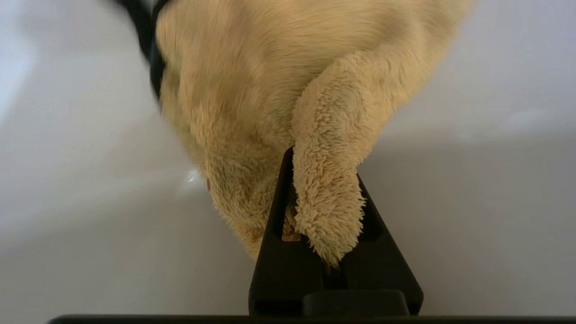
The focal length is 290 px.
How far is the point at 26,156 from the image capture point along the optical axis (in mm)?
164

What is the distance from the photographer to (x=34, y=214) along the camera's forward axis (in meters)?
0.17

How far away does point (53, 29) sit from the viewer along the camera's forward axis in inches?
5.85

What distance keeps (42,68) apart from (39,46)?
1.1cm

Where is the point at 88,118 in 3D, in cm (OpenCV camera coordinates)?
(-11.1, -2.6, 16.4)

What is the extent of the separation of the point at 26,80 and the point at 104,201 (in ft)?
0.25

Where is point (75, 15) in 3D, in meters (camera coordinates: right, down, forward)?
(-0.106, -0.076, 0.148)

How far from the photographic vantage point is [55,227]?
0.18 m

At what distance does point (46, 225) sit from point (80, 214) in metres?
0.02

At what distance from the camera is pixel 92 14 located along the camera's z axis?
0.15 metres

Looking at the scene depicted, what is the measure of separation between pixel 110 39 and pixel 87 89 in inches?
1.19

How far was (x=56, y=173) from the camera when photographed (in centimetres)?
17.1

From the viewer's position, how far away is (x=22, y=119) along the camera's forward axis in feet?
0.52

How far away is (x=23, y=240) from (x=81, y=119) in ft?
0.27

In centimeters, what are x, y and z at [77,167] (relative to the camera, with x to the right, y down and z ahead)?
(-12.2, 0.1, 17.1)

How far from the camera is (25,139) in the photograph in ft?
0.53

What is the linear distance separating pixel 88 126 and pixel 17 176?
4.9 cm

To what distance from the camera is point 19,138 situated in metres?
0.16
